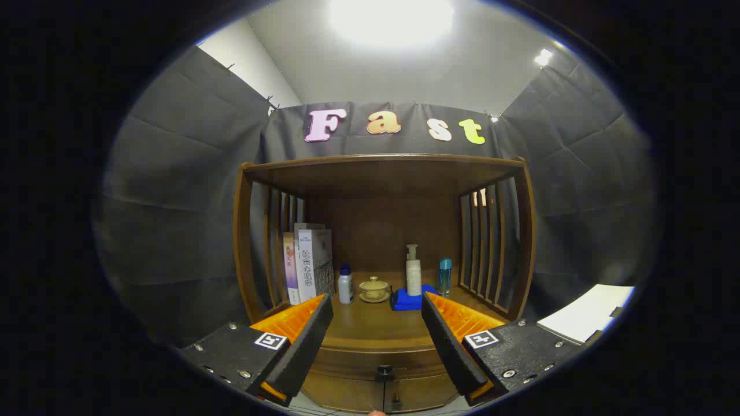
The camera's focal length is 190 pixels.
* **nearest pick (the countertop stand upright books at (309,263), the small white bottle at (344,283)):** The countertop stand upright books.
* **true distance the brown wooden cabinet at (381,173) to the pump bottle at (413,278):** 35.2 centimeters.
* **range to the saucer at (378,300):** 48.1 centimeters.
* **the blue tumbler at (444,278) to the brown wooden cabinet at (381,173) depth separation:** 14.3 centimeters.
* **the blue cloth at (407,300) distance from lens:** 45.9 centimeters.
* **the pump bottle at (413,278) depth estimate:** 51.1 centimeters.
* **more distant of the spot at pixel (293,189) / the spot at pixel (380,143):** The spot at pixel (380,143).
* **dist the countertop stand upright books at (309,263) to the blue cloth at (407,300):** 28.2 centimeters.
